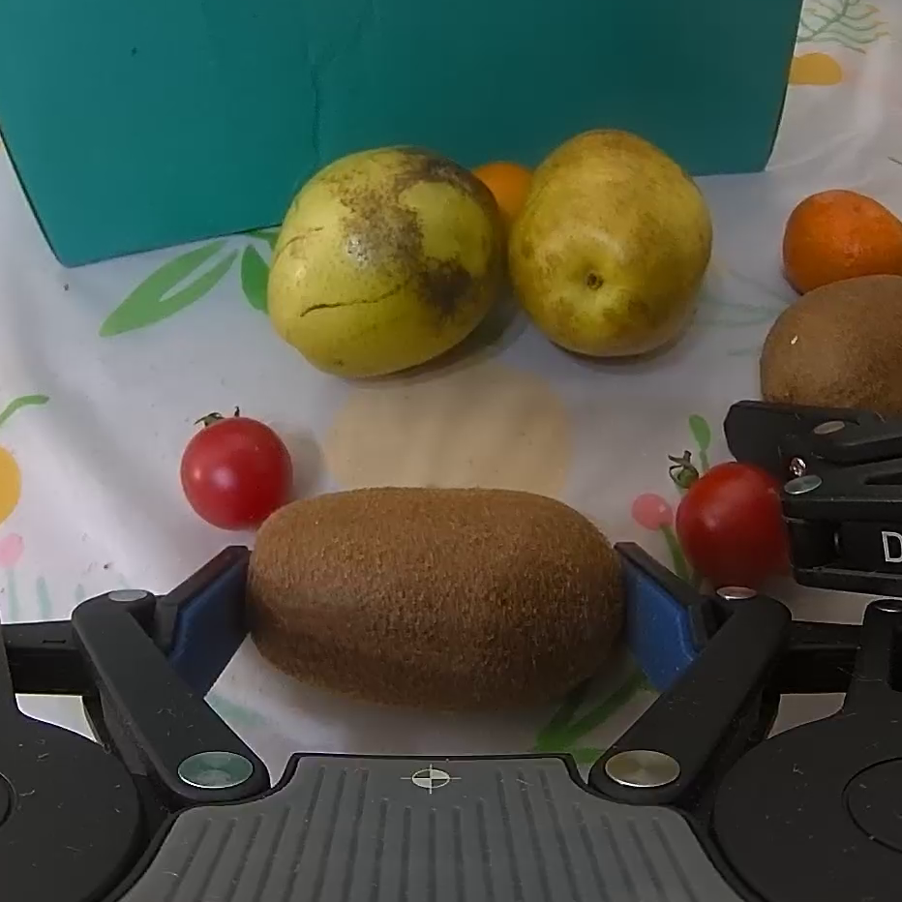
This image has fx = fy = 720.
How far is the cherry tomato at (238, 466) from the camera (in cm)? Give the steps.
Physical size ≈ 2.7 cm
Edges: (190, 505), (278, 435)
Size in the image = √((278 − 190)² + (505 − 435)²) = 112 px
Distance = focal length × physical size / size in the image = 720 × 2.7 / 112 = 17.4 cm
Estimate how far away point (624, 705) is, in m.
0.141
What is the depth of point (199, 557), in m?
0.166
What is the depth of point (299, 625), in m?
0.119
